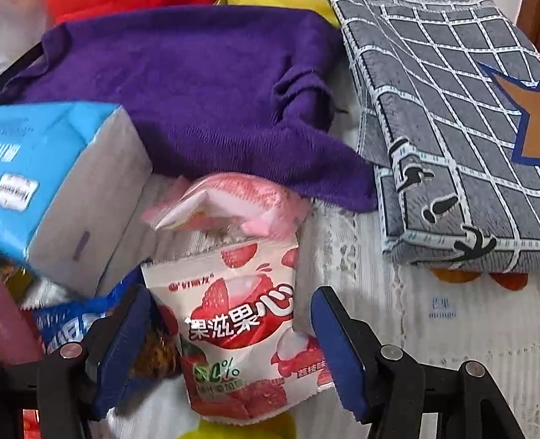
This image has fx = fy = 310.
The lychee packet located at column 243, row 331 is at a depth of 10 centimeters.
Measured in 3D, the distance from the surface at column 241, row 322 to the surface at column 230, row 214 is 5 centimeters.
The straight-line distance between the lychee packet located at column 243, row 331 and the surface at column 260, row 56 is 23 centimeters.
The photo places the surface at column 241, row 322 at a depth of 10 centimeters.
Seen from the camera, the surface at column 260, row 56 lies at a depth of 24 centimeters.
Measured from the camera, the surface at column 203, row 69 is 24 centimeters away.
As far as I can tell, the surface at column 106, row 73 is 24 centimeters from the camera.
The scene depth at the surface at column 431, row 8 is 25 centimeters.
